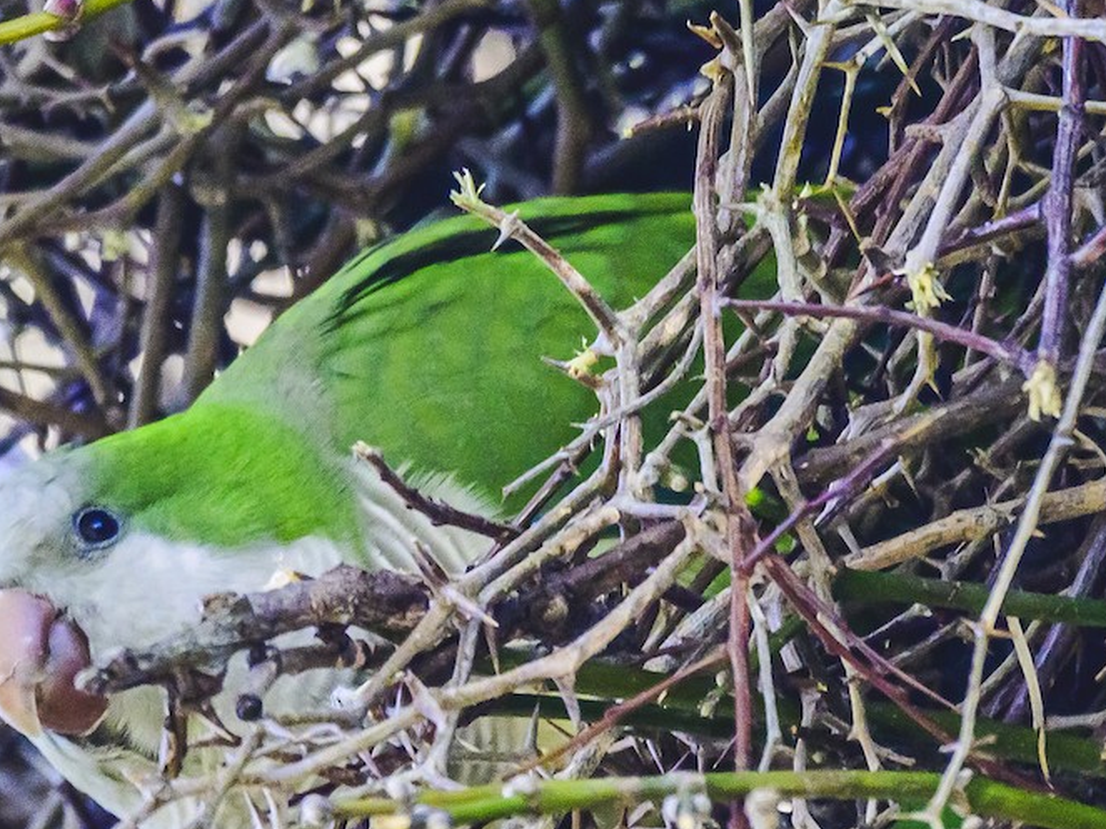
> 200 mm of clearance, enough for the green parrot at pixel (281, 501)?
yes
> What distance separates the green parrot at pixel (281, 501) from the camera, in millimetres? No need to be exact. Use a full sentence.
Along the camera's viewing axis, the green parrot at pixel (281, 501) is 487 mm out.
